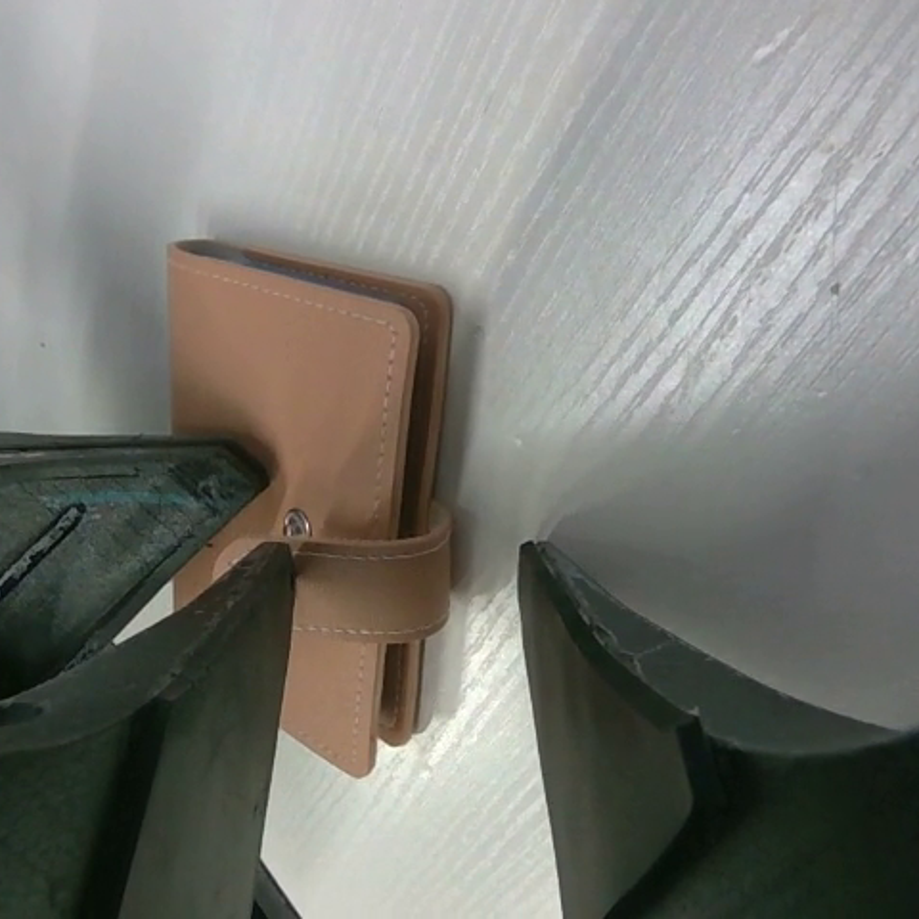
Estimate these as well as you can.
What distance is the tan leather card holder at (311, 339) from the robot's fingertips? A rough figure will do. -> ~4 cm
